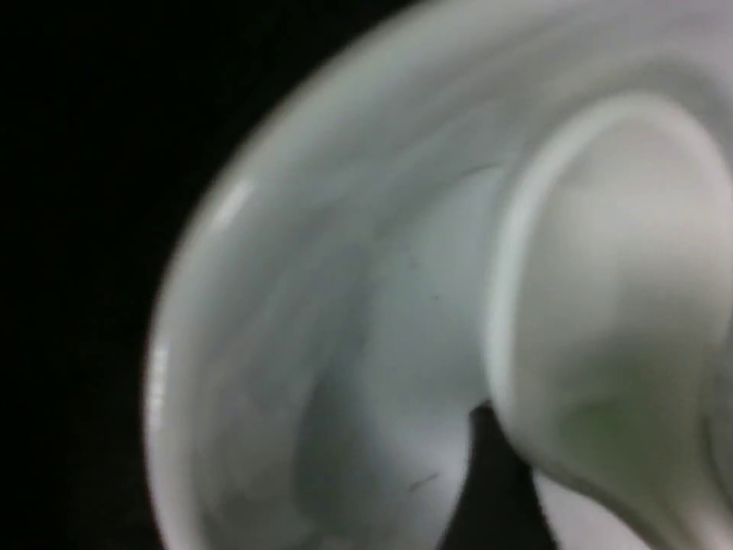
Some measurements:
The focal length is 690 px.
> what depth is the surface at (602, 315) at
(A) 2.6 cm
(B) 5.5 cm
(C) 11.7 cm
C
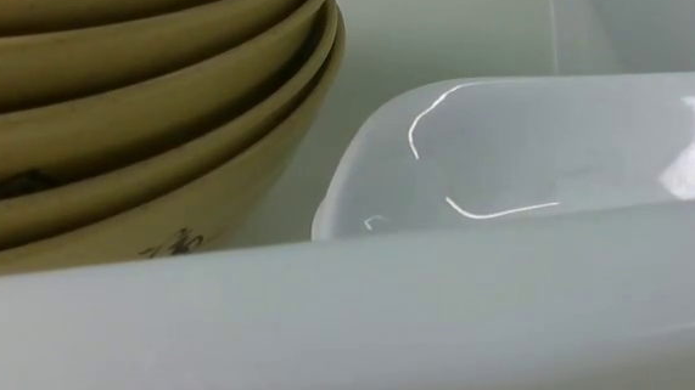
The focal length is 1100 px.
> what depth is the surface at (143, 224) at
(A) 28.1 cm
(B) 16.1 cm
A
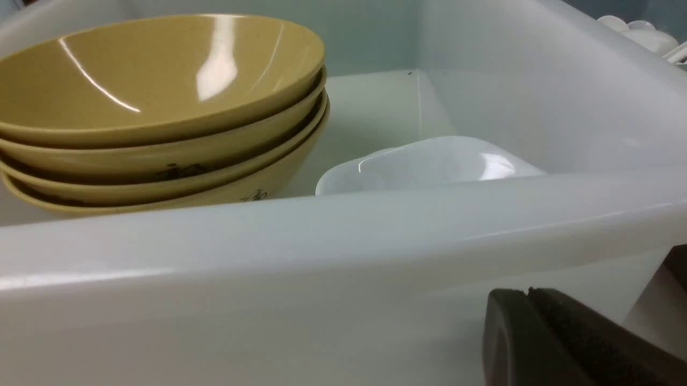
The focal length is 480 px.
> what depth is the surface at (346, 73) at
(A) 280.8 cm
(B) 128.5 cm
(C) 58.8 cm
C
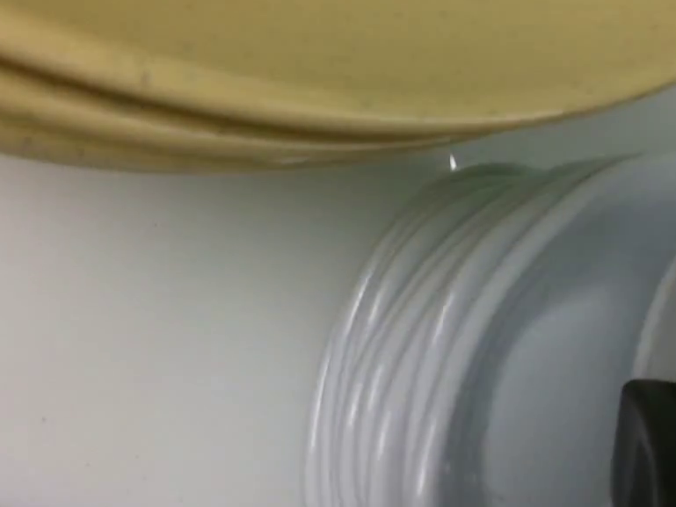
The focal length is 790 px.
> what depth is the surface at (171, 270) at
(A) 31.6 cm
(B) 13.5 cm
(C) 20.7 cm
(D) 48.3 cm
C
